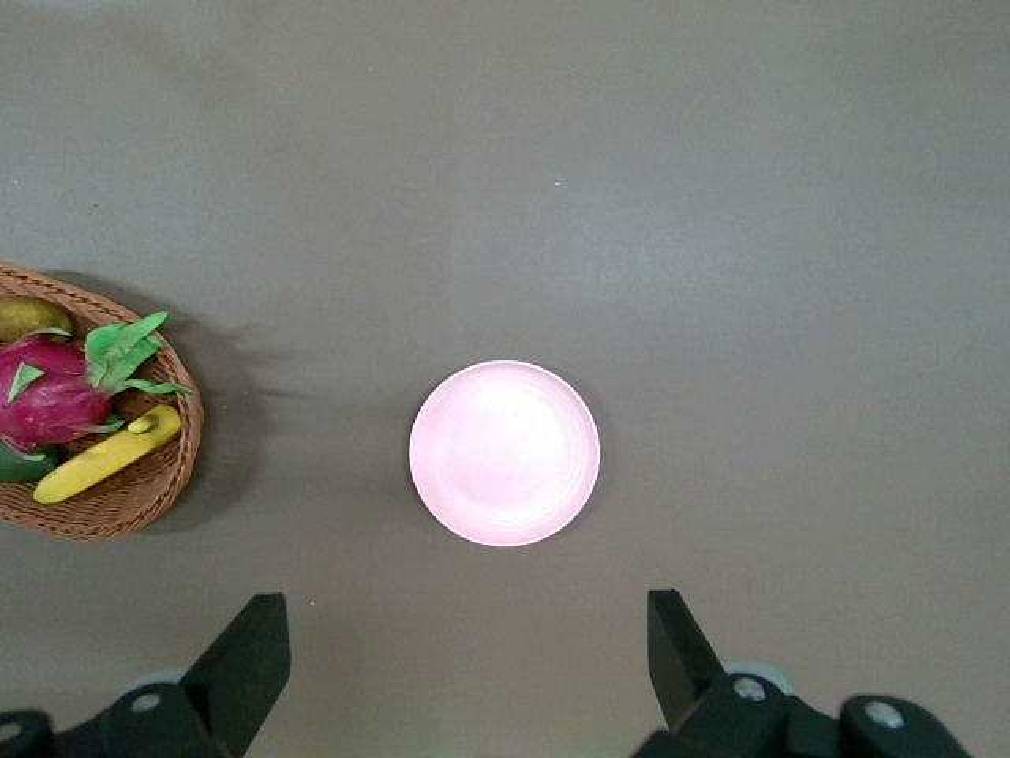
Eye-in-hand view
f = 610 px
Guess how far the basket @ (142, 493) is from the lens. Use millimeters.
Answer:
~632 mm.
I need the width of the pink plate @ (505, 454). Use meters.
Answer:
~0.198 m.
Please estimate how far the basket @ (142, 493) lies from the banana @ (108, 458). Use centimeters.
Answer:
~5.2 cm.
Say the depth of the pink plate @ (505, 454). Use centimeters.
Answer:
~65.0 cm.
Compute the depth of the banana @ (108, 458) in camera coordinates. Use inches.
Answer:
~23.8 in.
